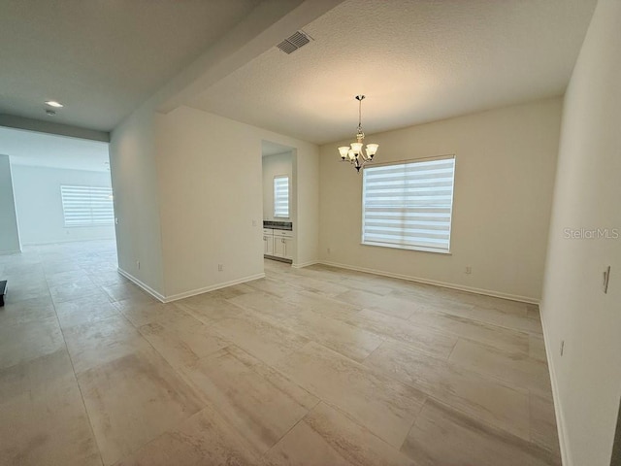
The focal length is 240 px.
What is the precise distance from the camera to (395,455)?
4.45ft

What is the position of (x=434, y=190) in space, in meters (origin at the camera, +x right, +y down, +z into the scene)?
(2.17, -0.74, 4.26)

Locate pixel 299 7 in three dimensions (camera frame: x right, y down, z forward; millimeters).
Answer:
(-71, -1430, 1537)

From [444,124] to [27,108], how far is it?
640cm

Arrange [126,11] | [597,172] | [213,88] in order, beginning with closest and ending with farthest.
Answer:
[597,172], [126,11], [213,88]

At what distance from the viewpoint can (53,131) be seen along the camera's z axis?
13.9 ft

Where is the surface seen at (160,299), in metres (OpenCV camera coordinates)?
(-2.21, 0.98, 3.58)

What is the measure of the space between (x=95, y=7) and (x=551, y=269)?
4.87 metres

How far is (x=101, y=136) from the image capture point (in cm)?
476

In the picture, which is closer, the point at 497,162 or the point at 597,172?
the point at 597,172

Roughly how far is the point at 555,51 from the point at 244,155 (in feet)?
13.3

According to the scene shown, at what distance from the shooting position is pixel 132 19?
1.88 metres

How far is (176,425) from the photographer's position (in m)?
1.54

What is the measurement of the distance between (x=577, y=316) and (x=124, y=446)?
2.81 meters

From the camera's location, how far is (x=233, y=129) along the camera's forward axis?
416cm

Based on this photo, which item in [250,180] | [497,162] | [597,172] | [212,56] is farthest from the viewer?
[250,180]

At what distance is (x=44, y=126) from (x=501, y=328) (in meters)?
7.46

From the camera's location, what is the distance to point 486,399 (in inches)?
69.1

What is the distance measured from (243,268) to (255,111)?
106 inches

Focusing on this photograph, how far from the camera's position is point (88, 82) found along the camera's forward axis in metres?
2.82

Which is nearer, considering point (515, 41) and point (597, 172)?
point (597, 172)

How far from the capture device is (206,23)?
194 centimetres

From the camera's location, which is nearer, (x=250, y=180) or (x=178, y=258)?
(x=178, y=258)
